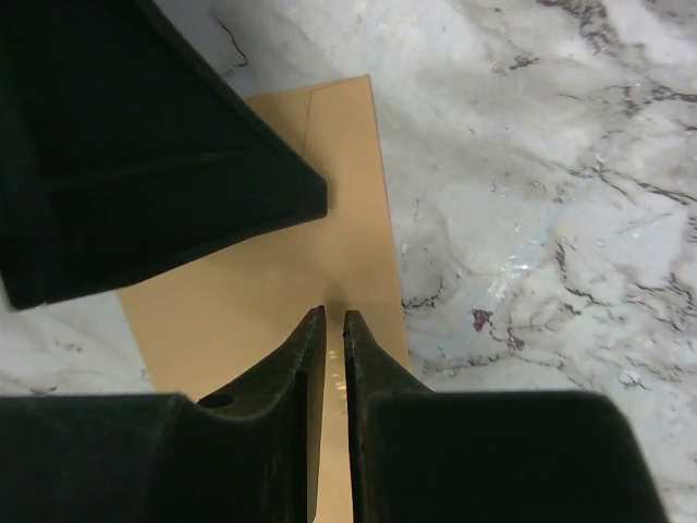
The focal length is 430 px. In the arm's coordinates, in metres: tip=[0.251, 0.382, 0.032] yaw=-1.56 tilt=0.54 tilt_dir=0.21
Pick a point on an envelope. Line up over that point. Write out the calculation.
Envelope: pixel (207, 318)
Going straight down, the gripper lands at: (339, 306)
Gap right in the picture ≈ -0.053 m
Gap up in the picture ≈ -0.007 m
Picture right, in the arm's axes = (cos(yaw), sin(yaw)) = (cos(-1.56), sin(-1.56)) = (0.011, -1.000)
Picture up, in the arm's axes = (-sin(yaw), cos(yaw)) = (1.000, 0.011)
Move = gap right × picture right + gap up × picture up = -0.053 × (0.011, -1.000) + (-0.007) × (1.000, 0.011) = (-0.008, 0.053) m
Goal = tip + move = (0.251, 0.382) + (-0.008, 0.053) = (0.243, 0.435) m
Distance to move = √((-0.008)² + 0.053²) = 0.054 m
Lined up already (within 0.02 m)? 0.054 ≥ 0.02, so no
